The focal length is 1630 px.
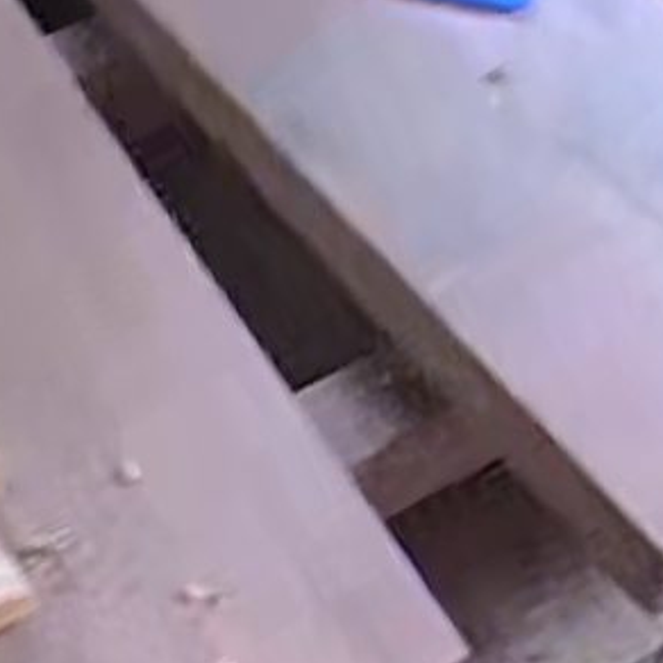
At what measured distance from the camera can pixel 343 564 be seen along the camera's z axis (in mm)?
546

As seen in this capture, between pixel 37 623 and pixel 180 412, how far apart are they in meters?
0.108

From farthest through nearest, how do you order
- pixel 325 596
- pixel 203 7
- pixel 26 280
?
pixel 203 7, pixel 26 280, pixel 325 596

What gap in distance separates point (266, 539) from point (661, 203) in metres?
0.249

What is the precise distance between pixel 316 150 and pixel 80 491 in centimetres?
21.1

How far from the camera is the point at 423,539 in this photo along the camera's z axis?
0.674m

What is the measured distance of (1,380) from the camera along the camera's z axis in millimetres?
599

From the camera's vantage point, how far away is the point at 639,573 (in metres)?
0.588

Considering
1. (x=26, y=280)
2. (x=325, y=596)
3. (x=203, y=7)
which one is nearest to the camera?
(x=325, y=596)

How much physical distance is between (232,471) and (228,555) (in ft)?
0.119

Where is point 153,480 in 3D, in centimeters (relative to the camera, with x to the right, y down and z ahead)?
(-6.3, 5.2, 57.1)

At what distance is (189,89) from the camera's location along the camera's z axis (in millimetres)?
759

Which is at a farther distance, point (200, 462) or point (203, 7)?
point (203, 7)

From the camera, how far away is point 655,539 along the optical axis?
57.7 cm

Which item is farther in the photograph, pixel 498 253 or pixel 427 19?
pixel 427 19

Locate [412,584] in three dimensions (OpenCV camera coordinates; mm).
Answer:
(27, 84, 544)

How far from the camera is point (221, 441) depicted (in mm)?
581

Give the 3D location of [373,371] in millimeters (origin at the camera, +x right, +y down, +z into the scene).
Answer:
(17, 16, 671)

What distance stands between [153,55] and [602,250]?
238 millimetres

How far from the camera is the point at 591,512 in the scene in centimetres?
59.6

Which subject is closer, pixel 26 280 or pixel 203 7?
pixel 26 280

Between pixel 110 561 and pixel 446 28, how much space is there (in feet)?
1.121

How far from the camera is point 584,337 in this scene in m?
0.640
